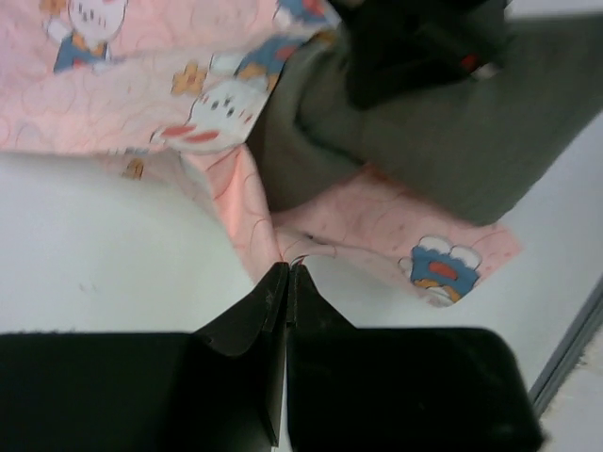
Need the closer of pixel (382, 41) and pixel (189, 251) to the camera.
That's pixel (382, 41).
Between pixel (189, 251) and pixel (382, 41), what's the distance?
About 10.9in apart.
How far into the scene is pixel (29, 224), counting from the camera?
Pixel (29, 224) sits about 16.2in away.
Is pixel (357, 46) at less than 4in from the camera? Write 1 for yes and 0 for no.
0
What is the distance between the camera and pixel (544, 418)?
Depth: 12.9in.
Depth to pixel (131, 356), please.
It's about 1.2in away.
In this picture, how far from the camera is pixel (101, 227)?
Approximately 15.4in.
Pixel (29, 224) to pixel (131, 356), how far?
My estimate is 18.6in.
